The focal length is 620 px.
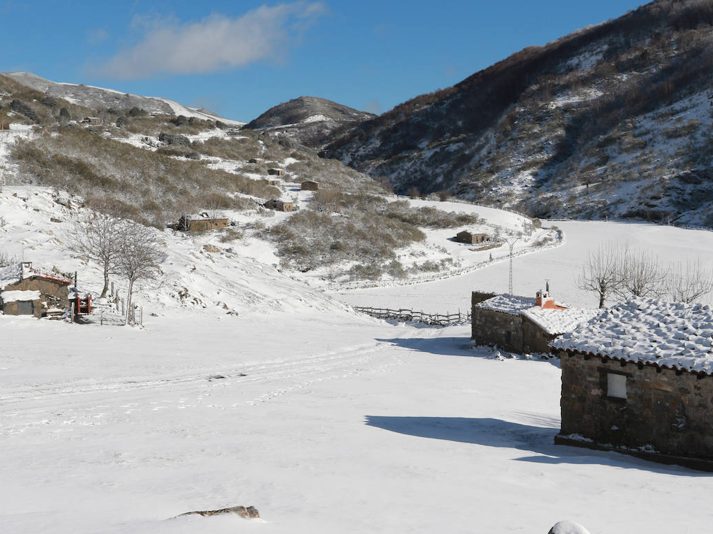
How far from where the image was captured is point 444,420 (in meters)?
20.1

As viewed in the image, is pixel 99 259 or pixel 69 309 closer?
pixel 69 309

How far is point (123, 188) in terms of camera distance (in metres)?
69.2

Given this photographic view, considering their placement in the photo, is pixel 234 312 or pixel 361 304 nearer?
pixel 234 312

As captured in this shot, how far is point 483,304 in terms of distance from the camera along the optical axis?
3589cm

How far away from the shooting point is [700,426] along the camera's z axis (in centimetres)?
1491

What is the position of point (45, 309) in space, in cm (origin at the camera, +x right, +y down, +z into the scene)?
(-1597, 216, 3257)

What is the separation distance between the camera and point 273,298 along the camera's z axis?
44.5m

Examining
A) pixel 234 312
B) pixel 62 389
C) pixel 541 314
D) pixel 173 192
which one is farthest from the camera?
pixel 173 192

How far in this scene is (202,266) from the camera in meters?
45.9

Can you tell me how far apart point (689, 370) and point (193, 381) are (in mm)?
16978

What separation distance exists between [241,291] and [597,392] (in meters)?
30.3

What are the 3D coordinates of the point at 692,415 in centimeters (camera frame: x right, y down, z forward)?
(828, 367, 1505)

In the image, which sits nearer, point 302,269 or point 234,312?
point 234,312

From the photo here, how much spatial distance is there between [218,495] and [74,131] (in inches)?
3084

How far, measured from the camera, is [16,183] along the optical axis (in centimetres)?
6071

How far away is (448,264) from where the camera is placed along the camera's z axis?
216ft

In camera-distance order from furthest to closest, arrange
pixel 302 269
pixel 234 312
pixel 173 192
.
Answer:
pixel 173 192
pixel 302 269
pixel 234 312

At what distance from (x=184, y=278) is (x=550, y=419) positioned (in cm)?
2703

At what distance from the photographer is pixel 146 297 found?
3785 centimetres

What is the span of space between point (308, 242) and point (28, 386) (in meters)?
45.8

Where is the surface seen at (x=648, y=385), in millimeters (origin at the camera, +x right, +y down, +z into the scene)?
(7542, 3066, 15837)

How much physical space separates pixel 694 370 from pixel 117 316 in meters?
28.7
